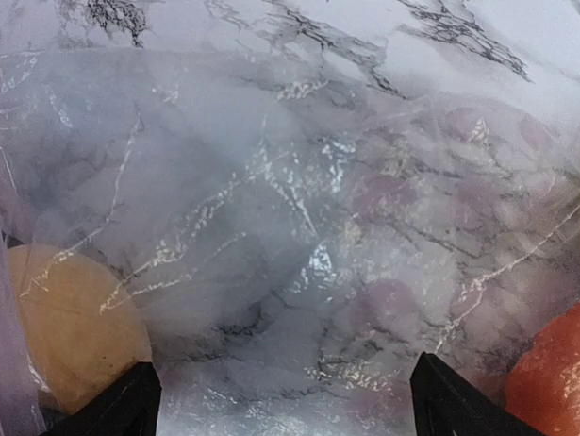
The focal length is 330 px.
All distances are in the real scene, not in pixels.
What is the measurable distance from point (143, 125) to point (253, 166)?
0.189 feet

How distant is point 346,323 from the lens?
0.119 metres

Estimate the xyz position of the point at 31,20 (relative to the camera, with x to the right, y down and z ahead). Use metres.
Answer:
(-0.195, -0.151, 0.159)

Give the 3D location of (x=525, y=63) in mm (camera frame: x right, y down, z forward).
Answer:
(124, -80, 126)

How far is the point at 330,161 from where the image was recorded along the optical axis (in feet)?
0.418

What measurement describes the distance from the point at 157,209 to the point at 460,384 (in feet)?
0.420

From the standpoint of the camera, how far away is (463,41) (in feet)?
0.424

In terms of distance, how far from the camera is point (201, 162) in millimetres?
131

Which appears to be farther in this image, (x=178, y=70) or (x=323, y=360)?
(x=178, y=70)

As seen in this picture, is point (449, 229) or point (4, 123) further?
point (4, 123)

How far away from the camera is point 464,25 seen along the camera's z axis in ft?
0.428

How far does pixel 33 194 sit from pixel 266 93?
136 millimetres

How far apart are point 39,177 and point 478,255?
0.218m

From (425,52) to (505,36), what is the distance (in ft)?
0.179

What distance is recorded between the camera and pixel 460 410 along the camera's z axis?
0.065 meters

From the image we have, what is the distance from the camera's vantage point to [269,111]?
0.132 meters

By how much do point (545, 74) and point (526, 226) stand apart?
0.086m

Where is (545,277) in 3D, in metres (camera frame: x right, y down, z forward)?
(0.115, 0.027, 0.114)

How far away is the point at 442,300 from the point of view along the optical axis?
117mm

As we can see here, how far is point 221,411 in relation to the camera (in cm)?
11.8

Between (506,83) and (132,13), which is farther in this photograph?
(132,13)
